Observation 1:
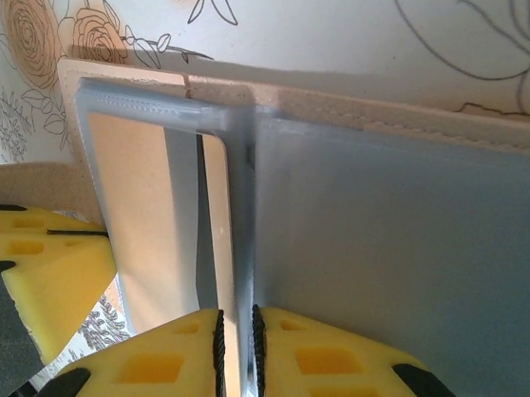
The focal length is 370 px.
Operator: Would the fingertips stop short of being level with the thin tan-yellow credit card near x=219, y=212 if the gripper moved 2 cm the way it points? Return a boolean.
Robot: false
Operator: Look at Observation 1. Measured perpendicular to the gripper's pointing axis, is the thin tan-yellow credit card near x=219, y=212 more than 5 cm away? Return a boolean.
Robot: false
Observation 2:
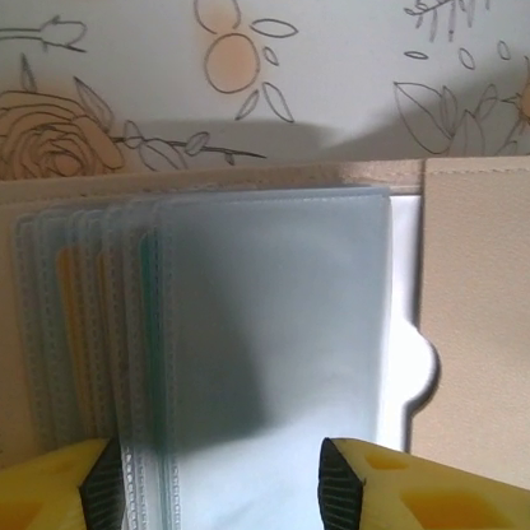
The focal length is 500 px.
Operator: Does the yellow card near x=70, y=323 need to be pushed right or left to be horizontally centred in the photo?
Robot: right
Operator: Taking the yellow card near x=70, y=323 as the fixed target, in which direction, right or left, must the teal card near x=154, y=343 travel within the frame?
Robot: left
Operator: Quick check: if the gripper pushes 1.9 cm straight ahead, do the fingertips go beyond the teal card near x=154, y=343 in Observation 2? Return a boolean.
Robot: true
